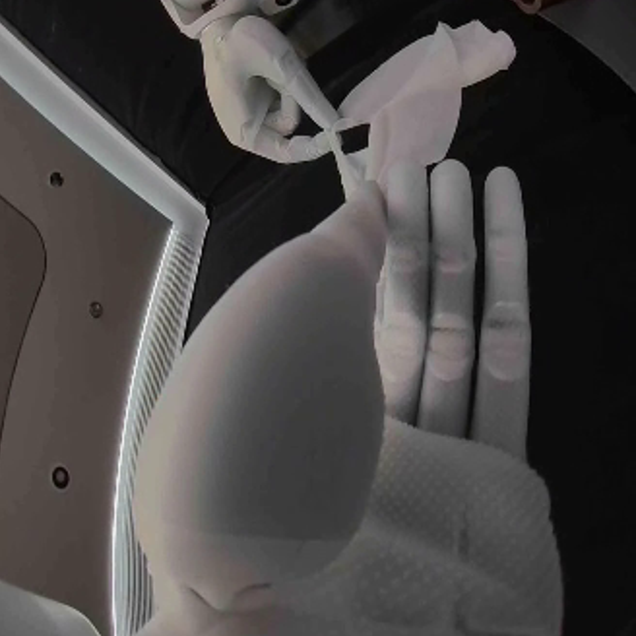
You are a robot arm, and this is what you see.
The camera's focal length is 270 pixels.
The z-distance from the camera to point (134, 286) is 44.8 in.
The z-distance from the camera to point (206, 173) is 55.2 in.
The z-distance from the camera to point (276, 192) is 44.2 in.
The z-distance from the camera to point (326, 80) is 39.6 in.
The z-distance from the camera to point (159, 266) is 50.2 in.
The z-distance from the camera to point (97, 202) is 39.1 in.
